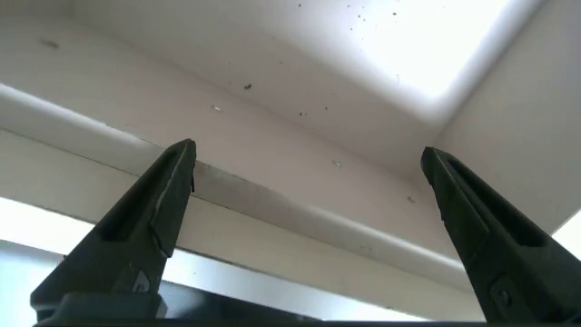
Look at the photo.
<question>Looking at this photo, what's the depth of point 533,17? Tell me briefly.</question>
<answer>Point 533,17 sits about 24.3 cm away.</answer>
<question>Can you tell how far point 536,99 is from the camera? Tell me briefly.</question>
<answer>Roughly 21.8 cm.</answer>
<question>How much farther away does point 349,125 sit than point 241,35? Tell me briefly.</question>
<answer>Around 4.5 cm, I think.</answer>
